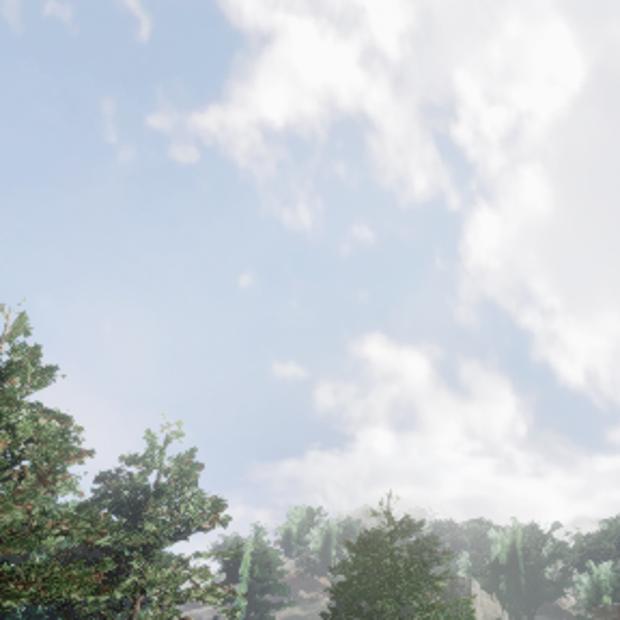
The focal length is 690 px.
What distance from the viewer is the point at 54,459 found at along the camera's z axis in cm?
1496

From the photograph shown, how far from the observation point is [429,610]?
58.8 feet

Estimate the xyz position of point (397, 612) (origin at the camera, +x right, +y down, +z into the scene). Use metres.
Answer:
(2.43, 8.36, 17.70)

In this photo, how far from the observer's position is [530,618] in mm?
58869

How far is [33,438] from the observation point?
1611 centimetres

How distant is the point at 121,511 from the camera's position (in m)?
24.2

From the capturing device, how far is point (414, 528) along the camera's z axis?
18.7m

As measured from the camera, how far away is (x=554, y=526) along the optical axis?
61124 mm

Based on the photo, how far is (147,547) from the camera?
23156 mm

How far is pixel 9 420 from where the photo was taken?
16.2 metres
